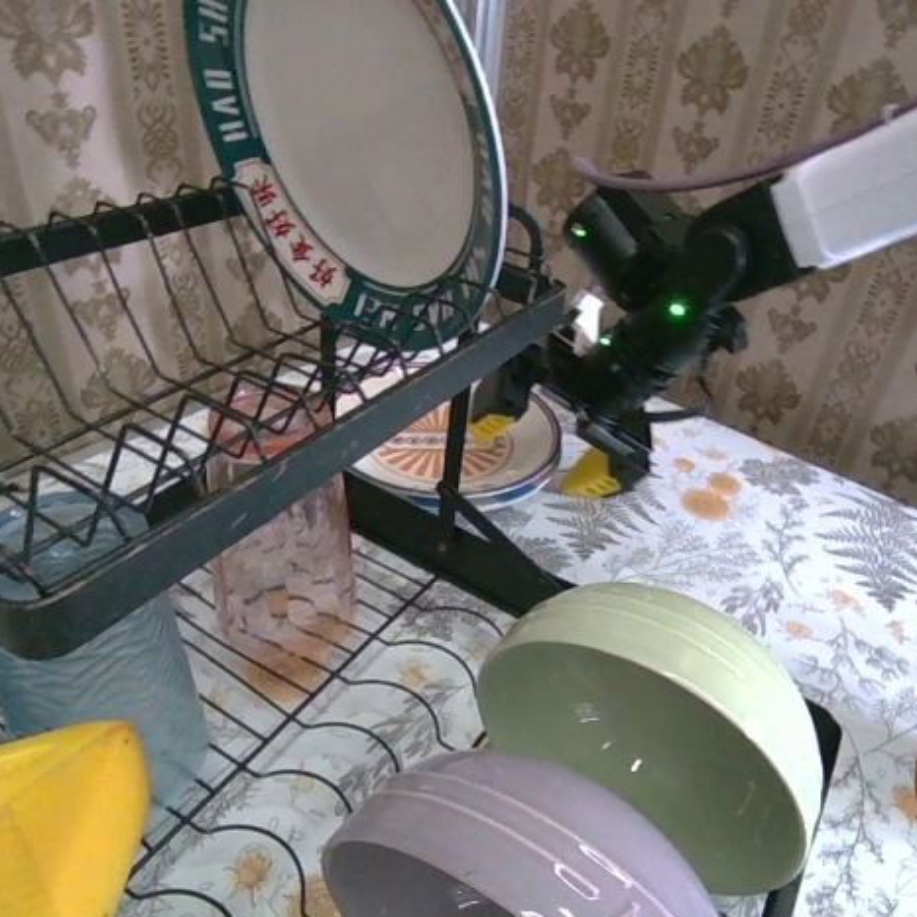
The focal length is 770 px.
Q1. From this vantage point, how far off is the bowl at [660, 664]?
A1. 0.282m

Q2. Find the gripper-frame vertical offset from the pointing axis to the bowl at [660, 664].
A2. 0.115m down

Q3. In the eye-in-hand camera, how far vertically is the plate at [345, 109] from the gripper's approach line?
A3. 0.070m up

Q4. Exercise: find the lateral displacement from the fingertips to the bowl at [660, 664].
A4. 0.052m right

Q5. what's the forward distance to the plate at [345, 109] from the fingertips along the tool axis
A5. 0.310m

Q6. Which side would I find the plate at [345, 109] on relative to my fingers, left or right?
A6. left

